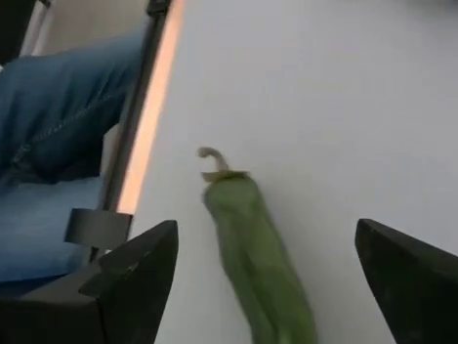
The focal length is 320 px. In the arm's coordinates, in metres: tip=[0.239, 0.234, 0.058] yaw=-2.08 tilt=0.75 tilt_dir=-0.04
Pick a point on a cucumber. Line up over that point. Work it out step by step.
Cucumber: at (254, 255)
Going straight down, the gripper lands at: (305, 245)
Error right in the image ≈ -0.019 m
Error up in the image ≈ -0.006 m
Image right, in the arm's axes = (cos(yaw), sin(yaw)) = (cos(-2.08), sin(-2.08)) = (-0.487, -0.873)
Image up, in the arm's axes = (-sin(yaw), cos(yaw)) = (0.873, -0.487)
Move = error right × image right + error up × image up = -0.019 × (-0.487, -0.873) + (-0.006) × (0.873, -0.487) = (0.004, 0.020) m
New position = tip + move = (0.239, 0.234) + (0.004, 0.020) = (0.243, 0.254) m
Distance to move = √(0.004² + 0.020²) = 0.02040 m
Lined up before the move (within 0.02 m)? 0.02040 ≥ 0.02, so no
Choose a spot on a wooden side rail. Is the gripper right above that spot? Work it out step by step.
Wooden side rail: at (151, 107)
Going straight down, the gripper lands at: (305, 245)
Error right in the image ≈ -0.107 m
Error up in the image ≈ 0.103 m
Image right, in the arm's axes = (cos(yaw), sin(yaw)) = (cos(-2.08), sin(-2.08)) = (-0.487, -0.873)
Image up, in the arm's axes = (-sin(yaw), cos(yaw)) = (0.873, -0.487)
Move = error right × image right + error up × image up = -0.107 × (-0.487, -0.873) + 0.103 × (0.873, -0.487) = (0.142, 0.043) m
New position = tip + move = (0.239, 0.234) + (0.142, 0.043) = (0.381, 0.277) m
Distance to move = √(0.142² + 0.043²) = 0.148 m
Lined up (within 0.02 m)? 0.148 ≥ 0.02, so no
